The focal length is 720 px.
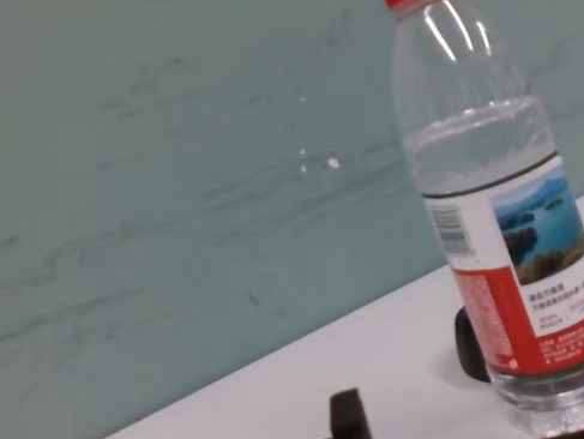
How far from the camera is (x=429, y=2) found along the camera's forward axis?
30.5 cm

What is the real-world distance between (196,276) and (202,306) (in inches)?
0.97

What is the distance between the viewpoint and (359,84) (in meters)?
0.605

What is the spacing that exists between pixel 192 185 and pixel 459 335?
25.0 centimetres

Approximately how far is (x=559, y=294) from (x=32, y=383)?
0.395m

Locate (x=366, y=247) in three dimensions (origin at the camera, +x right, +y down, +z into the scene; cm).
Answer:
(6.4, 2.4, 61.6)

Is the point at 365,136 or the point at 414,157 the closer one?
the point at 414,157

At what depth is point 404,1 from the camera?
0.308 metres

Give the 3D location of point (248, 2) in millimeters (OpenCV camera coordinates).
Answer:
(-33, -168, 573)

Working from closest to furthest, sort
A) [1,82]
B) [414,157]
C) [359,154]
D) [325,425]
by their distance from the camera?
[414,157], [325,425], [1,82], [359,154]

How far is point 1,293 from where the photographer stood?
531mm

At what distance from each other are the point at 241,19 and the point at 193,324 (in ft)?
0.792

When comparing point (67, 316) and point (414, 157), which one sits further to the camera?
point (67, 316)

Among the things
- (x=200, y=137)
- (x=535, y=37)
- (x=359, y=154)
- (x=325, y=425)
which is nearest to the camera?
(x=325, y=425)

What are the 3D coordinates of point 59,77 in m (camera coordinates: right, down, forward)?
(-0.166, -0.101, 0.535)

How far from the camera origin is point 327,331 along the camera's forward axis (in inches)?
23.24

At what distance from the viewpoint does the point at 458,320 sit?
421 millimetres

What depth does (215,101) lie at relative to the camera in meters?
0.570

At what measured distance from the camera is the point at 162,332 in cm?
56.7

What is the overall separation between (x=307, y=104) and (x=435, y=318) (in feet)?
0.665

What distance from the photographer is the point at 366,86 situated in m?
0.607

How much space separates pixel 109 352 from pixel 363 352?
0.194m

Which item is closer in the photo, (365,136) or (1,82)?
(1,82)
